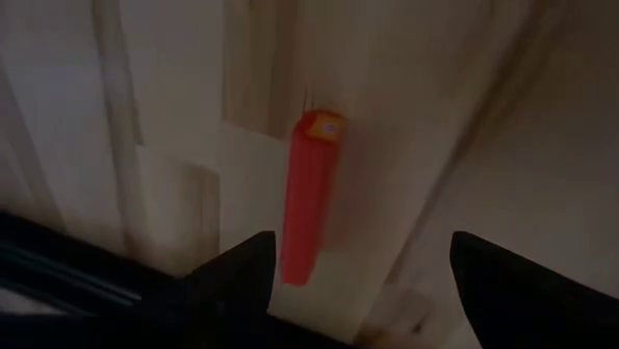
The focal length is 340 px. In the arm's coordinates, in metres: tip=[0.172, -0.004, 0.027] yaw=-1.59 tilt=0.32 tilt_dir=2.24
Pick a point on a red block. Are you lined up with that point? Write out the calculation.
Red block: pixel (309, 198)
Spot straight below the gripper: (381, 196)
Gap right in the image ≈ -0.024 m
Gap up in the image ≈ 0.009 m
Image right, in the arm's axes = (cos(yaw), sin(yaw)) = (cos(-1.59), sin(-1.59)) = (-0.019, -1.000)
Image up, in the arm's axes = (-sin(yaw), cos(yaw)) = (1.000, -0.019)
Move = gap right × image right + gap up × image up = -0.024 × (-0.019, -1.000) + 0.009 × (1.000, -0.019) = (0.009, 0.024) m
Goal = tip + move = (0.172, -0.004) + (0.009, 0.024) = (0.181, 0.020) m
Length of the move = √(0.009² + 0.024²) = 0.026 m
Lined up (within 0.02 m)? 0.026 ≥ 0.02, so no
